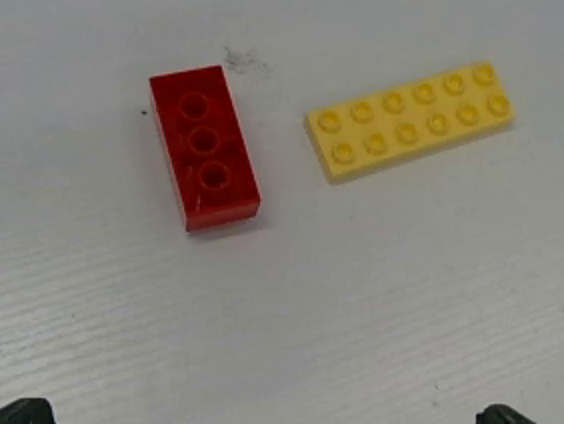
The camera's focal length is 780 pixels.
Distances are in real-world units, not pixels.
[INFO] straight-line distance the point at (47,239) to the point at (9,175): 0.03 m
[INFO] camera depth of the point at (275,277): 0.34 m
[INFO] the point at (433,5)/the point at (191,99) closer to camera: the point at (191,99)
